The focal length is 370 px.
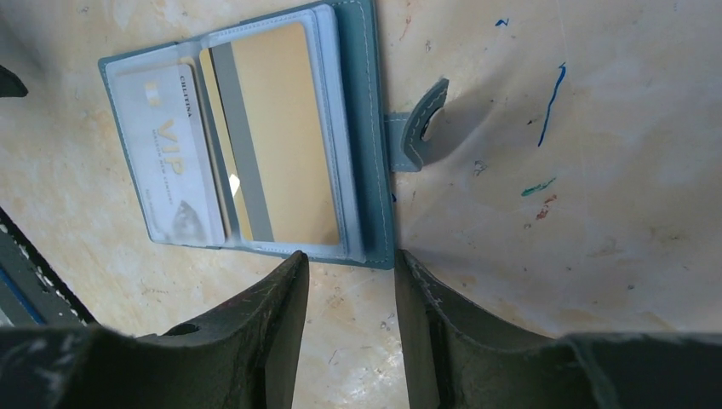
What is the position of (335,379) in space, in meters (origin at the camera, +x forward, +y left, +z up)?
(0.192, 0.013, -0.090)

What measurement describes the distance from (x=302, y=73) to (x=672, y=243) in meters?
0.132

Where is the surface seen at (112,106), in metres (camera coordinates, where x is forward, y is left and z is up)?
(0.194, 0.133, 0.054)

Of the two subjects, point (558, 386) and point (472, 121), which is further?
point (472, 121)

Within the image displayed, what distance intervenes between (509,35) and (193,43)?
130 mm

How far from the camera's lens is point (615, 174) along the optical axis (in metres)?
0.109

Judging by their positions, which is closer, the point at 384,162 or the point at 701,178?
the point at 701,178

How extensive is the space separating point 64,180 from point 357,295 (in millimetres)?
238

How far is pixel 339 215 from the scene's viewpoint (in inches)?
5.85

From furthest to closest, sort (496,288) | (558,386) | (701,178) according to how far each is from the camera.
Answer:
(496,288), (701,178), (558,386)

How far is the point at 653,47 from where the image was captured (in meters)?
0.097

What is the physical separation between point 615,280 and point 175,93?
190mm

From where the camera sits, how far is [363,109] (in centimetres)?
13.6

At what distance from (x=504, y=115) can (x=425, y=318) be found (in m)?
0.073

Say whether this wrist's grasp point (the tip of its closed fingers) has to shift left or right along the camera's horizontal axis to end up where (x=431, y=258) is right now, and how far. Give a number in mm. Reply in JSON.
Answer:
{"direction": "right", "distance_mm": 32}

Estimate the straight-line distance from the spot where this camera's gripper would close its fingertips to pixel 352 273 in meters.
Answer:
0.020

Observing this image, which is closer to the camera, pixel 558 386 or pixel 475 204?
pixel 558 386

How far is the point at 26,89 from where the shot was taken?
0.748ft

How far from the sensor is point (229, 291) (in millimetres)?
211

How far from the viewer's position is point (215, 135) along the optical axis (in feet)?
0.538

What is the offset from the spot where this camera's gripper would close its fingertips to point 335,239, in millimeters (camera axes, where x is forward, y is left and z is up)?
(4, 7, 7)

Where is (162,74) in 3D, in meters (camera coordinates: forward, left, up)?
(0.168, 0.092, 0.061)

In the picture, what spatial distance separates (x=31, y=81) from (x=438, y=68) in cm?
27.5

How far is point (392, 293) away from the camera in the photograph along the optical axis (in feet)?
0.521

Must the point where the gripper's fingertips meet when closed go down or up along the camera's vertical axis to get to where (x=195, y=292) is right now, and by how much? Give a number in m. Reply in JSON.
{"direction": "down", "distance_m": 0.032}

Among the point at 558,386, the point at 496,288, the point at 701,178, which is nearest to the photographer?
the point at 558,386

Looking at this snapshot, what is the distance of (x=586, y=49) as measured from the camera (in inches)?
4.08
